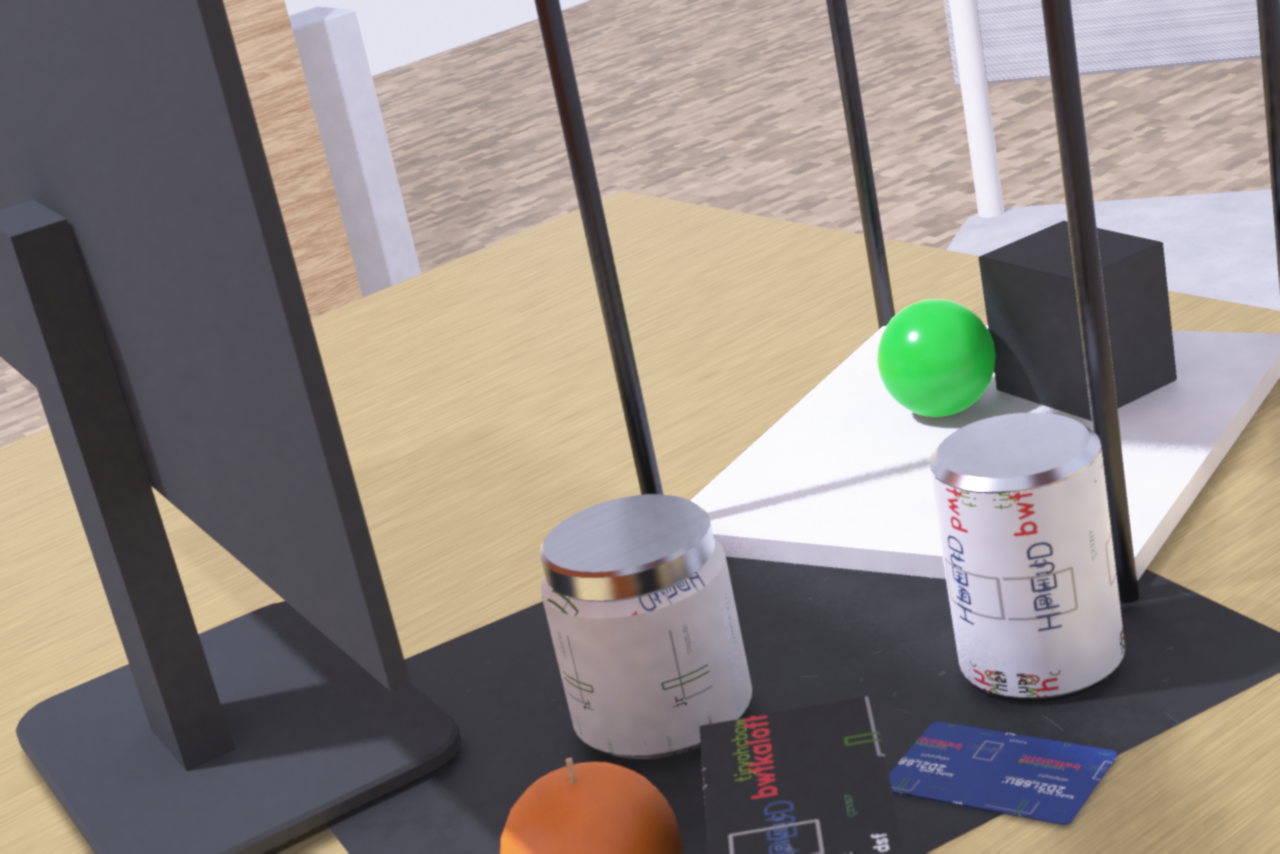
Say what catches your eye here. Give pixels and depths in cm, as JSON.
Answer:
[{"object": "box", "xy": [1051, 322], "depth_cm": 112.1}, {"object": "ball", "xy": [936, 358], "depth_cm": 112.9}]

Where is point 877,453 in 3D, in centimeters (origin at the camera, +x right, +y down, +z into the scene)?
(13.2, 1.5, 114.0)

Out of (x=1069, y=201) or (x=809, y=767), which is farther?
(x=1069, y=201)

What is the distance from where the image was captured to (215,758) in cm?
97.8

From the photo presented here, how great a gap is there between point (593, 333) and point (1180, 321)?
1.351 feet

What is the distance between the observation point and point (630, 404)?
1.072m

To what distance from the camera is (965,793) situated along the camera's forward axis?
0.847m

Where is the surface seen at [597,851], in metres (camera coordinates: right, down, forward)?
(-0.016, 0.160, 0.770)

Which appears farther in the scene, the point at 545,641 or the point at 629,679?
the point at 545,641

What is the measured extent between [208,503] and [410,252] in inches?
118.32

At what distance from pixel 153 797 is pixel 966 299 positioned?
660 mm

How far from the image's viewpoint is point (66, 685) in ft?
3.621

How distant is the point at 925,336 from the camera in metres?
1.133

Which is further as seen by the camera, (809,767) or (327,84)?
(327,84)

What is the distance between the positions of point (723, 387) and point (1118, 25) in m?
0.995

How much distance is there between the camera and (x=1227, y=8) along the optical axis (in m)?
2.067

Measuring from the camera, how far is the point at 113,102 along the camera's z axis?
0.747 meters

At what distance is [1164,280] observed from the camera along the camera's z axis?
3.697 ft
